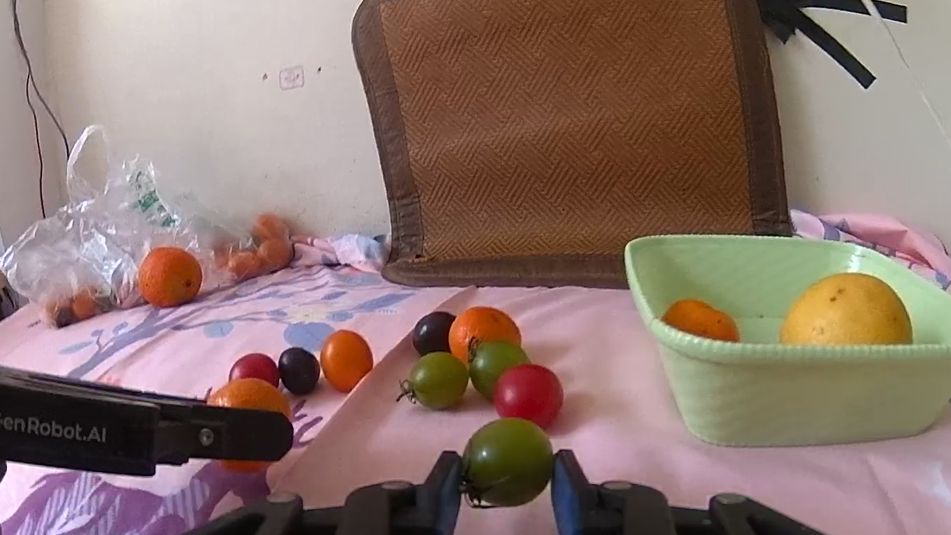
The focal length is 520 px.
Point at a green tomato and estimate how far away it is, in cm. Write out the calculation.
Position in the image: (508, 461)
Edges: (506, 417), (509, 507)
Apparent span = √((509 - 506)² + (507 - 417)²) = 90 px
True span ≈ 2.5 cm
Distance = focal length × true span / apparent span = 520 × 2.5 / 90 = 14.4 cm
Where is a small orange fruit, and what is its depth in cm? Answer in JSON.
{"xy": [700, 319], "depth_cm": 23.2}
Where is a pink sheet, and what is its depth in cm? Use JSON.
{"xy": [831, 507], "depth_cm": 15.7}
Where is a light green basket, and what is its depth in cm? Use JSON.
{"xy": [817, 391], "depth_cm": 17.1}
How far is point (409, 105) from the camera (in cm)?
47.7
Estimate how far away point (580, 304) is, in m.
0.366
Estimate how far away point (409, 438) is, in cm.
22.6
